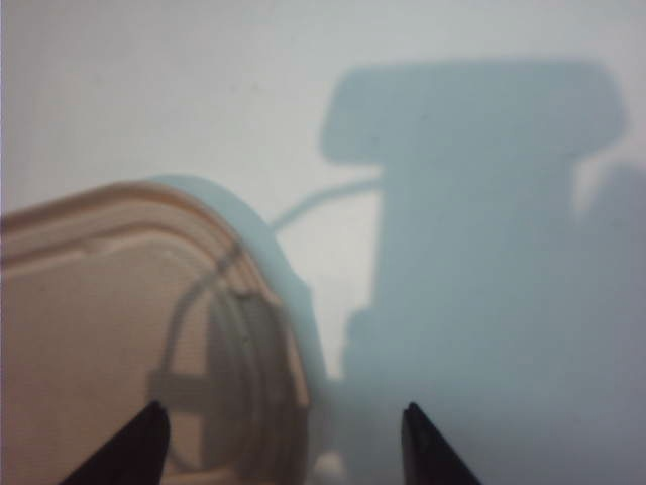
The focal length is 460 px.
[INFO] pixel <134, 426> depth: 0.09 m
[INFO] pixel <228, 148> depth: 0.16 m
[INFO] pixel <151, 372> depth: 0.17 m
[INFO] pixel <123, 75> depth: 0.17 m
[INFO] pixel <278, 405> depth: 0.15 m
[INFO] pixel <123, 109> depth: 0.17 m
